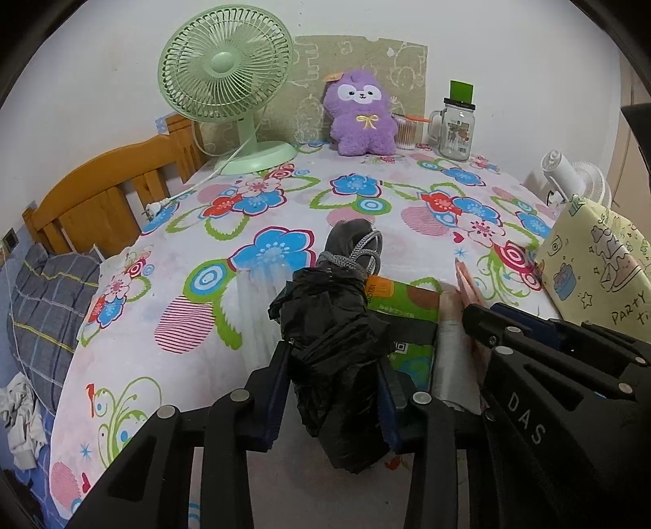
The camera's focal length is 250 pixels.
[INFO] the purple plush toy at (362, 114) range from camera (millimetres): 402
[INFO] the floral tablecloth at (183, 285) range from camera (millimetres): 210
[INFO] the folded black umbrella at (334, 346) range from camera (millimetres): 103
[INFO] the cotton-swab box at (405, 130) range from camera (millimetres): 464
